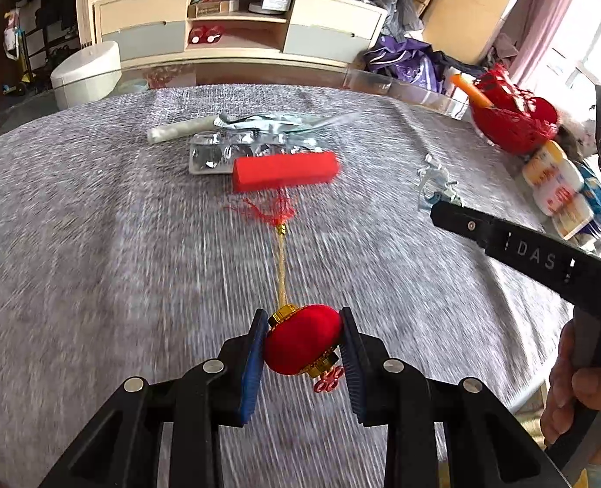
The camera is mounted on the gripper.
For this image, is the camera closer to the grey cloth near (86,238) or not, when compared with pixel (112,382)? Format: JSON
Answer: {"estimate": false}
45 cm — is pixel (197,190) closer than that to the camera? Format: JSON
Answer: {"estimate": true}
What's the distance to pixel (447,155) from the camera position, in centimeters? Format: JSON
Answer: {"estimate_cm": 29.8}
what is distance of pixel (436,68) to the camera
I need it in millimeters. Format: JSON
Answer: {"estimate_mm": 1206}
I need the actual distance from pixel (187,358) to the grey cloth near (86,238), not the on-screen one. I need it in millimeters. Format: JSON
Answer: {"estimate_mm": 113}
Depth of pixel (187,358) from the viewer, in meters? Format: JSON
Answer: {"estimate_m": 0.126}
